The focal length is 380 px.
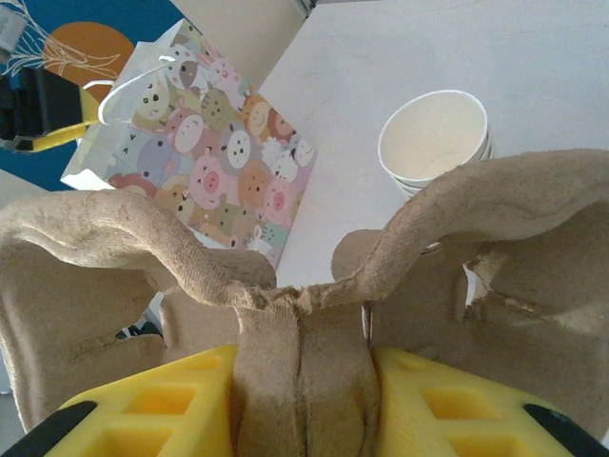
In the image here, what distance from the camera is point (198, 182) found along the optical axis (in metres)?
0.43

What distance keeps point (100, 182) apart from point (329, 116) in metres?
0.39

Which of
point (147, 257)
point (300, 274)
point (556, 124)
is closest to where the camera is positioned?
point (147, 257)

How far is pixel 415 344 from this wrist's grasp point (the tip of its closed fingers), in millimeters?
33

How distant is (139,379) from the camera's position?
2.82 inches

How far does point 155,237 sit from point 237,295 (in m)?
0.02

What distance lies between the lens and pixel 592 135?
382 mm

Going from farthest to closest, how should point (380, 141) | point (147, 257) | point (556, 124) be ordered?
1. point (556, 124)
2. point (380, 141)
3. point (147, 257)

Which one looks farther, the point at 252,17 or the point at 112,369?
the point at 252,17

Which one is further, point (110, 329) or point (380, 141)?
point (380, 141)

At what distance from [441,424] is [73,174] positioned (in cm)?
37.6

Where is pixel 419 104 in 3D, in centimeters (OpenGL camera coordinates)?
(10.1, 10.8, -32.2)

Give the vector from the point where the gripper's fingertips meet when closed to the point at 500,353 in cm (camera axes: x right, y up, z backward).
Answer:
(5.7, -0.4, -1.6)

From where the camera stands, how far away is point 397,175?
30.7 cm

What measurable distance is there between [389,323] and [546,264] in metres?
0.05

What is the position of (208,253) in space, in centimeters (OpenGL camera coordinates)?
(-1.8, -0.5, -7.1)

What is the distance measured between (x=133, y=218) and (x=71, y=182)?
340mm

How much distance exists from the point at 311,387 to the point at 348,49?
701 millimetres

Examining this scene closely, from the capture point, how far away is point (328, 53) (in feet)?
2.29

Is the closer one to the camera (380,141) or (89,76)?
(380,141)

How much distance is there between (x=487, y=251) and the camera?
0.11 meters

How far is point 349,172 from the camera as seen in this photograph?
54.7cm

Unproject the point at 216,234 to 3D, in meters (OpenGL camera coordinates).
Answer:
(-0.106, -0.008, -0.459)

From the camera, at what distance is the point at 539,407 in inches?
2.46

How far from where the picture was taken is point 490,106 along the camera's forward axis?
463mm

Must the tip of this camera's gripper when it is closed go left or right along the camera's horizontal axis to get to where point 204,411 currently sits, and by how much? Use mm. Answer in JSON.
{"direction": "left", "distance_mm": 18}

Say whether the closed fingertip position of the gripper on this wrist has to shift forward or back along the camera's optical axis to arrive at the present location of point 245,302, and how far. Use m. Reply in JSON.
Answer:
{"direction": "back", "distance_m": 0.022}
